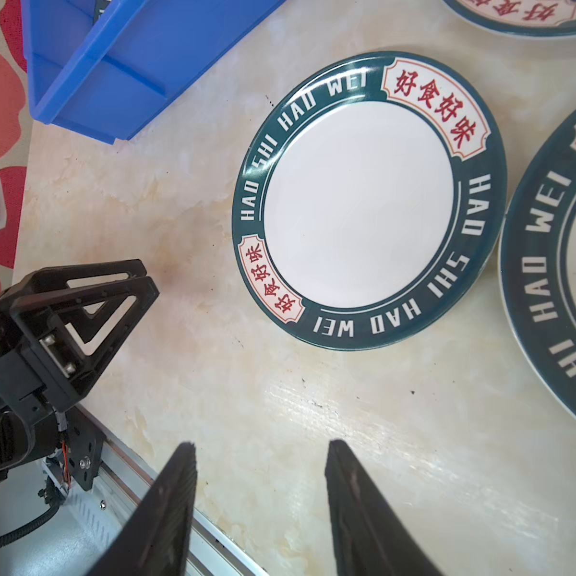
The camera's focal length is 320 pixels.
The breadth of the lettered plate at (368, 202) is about eighteen centimetres.
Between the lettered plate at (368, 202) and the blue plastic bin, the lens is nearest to the lettered plate.
